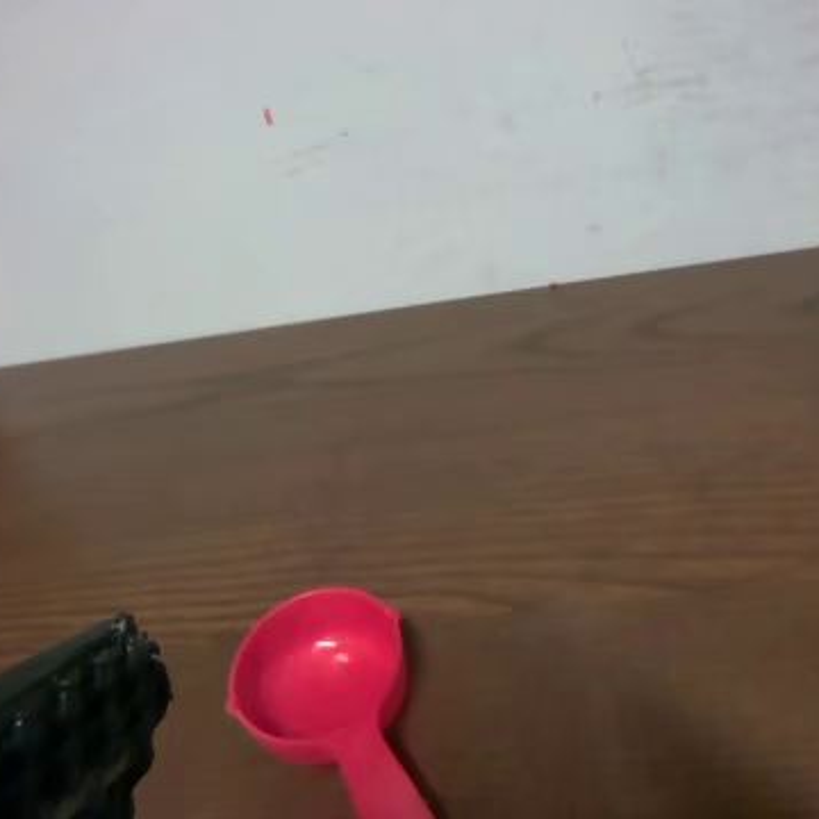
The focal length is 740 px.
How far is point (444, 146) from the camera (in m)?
0.55
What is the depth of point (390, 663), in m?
0.29
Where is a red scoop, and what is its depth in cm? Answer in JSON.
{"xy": [317, 674], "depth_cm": 29.2}
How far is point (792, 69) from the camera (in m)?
0.52
